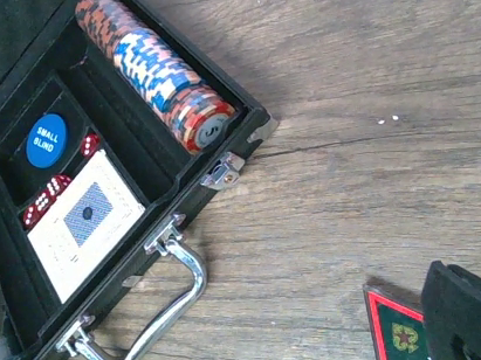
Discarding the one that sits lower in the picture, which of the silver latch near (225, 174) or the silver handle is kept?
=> The silver latch.
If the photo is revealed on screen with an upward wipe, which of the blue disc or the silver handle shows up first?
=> The silver handle.
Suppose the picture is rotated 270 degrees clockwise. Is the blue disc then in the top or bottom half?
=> Bottom.
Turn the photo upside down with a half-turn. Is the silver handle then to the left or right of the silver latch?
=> Right.
